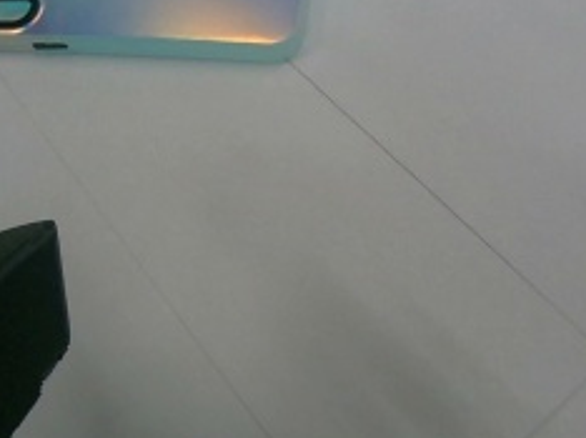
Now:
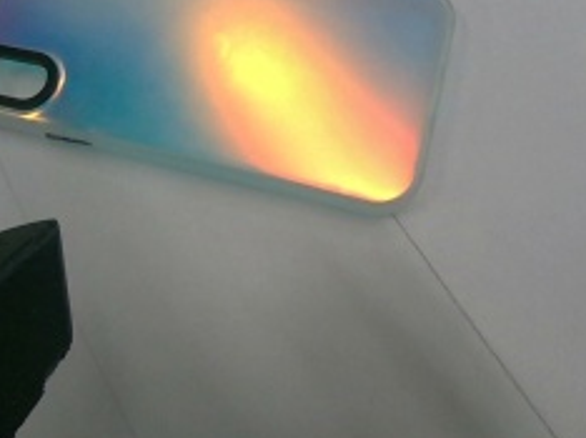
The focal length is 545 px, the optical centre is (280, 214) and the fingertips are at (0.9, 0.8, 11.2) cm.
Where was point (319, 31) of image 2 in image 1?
out of view
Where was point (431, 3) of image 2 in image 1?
out of view
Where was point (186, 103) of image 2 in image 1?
[132, 5]
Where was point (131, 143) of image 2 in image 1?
[96, 37]
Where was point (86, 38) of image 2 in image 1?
out of view
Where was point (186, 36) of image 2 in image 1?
out of view
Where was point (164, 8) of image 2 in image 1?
out of view
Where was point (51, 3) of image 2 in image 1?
out of view
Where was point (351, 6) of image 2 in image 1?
out of view
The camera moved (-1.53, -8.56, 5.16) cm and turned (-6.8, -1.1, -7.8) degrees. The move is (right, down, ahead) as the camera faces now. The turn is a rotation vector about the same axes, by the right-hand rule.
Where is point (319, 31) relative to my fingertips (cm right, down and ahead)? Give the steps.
Same point in image 1: out of view, so can't triangulate
Depth ≈ 16.3 cm
Right of the camera = (x - centre x) · depth / focal length = (319 - 280) · 16.3 / 545 = 1.2 cm
Down from the camera = (y - centre y) · depth / focal length = (31 - 214) · 16.3 / 545 = -5.5 cm
From the fingertips = (right, down, depth) - fingertips = (1.2, -5.5, 16.3) - (0.9, 0.8, 11.2) = (0.3, -6.3, 5.1) cm
Between the fingers? no
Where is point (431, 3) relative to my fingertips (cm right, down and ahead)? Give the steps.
Same point in image 1: out of view, so can't triangulate
Depth ≈ 16.5 cm
Right of the camera = (x - centre x) · depth / focal length = (431 - 280) · 16.5 / 545 = 4.6 cm
Down from the camera = (y - centre y) · depth / focal length = (3 - 214) · 16.5 / 545 = -6.4 cm
From the fingertips = (right, down, depth) - fingertips = (4.6, -6.4, 16.5) - (0.9, 0.8, 11.2) = (3.7, -7.2, 5.3) cm
Between the fingers? no
